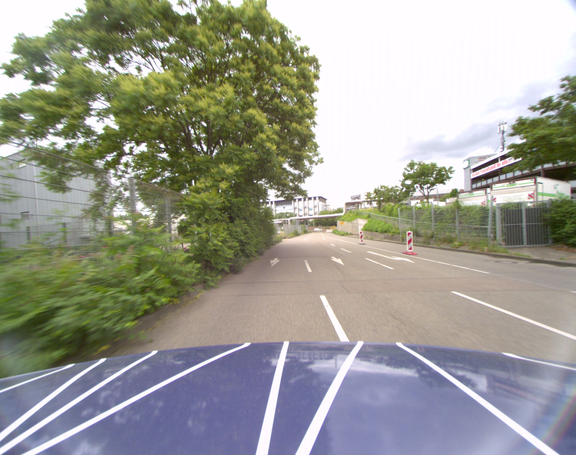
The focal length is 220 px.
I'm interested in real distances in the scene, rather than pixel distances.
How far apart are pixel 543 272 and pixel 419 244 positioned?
9915 mm

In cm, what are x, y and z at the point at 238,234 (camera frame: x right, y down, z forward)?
(-178, 24, 769)

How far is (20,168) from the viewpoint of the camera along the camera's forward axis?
2.57m

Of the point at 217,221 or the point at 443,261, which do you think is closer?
the point at 217,221

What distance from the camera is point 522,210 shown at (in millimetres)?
10813

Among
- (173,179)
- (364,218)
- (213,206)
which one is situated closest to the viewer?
(213,206)

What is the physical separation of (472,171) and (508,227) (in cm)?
7511

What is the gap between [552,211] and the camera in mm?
10491

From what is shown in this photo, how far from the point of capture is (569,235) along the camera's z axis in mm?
10093

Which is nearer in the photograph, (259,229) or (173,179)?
(173,179)

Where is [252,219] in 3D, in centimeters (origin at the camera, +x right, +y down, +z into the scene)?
(-174, -38, 1048)

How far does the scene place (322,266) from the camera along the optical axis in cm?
896

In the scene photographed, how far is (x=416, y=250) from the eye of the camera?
13.8 metres

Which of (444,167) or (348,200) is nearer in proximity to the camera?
(444,167)

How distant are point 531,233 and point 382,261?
25.8 ft

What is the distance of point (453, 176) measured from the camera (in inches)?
945

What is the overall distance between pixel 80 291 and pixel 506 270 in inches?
432

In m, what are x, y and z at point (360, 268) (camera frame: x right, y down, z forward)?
(2.77, 1.57, 8.46)

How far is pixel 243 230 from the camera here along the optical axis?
8.13 m

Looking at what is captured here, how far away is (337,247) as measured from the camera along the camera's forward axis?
57.4 ft

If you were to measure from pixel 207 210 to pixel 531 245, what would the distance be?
49.1ft

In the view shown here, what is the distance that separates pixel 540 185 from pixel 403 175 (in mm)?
12258

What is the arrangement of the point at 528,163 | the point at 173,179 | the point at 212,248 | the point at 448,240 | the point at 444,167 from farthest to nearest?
the point at 444,167
the point at 448,240
the point at 528,163
the point at 173,179
the point at 212,248
